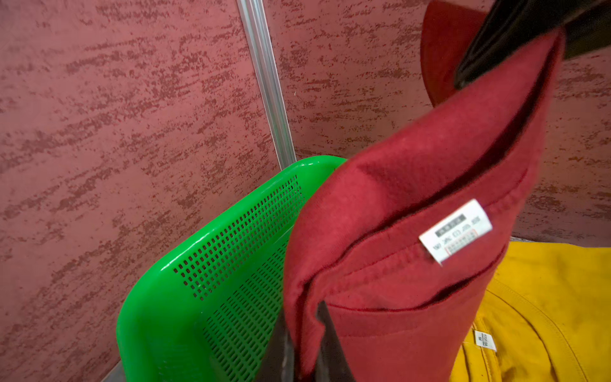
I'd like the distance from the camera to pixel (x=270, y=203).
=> 39 cm
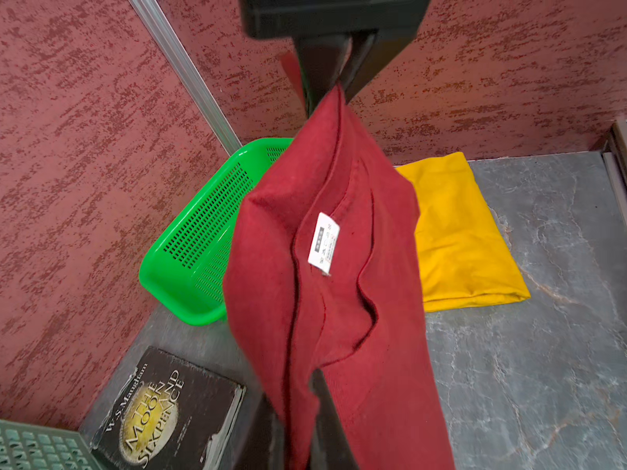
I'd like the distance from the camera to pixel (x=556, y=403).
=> 27 cm
